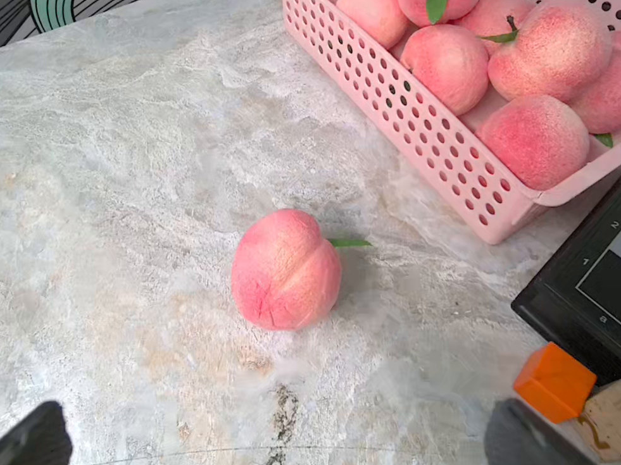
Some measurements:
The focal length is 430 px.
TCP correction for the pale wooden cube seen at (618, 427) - 19.8 cm to the right; 13.9 cm down
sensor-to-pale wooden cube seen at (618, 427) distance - 24.3 cm
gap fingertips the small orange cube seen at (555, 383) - 24.4 cm
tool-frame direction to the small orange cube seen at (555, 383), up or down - down
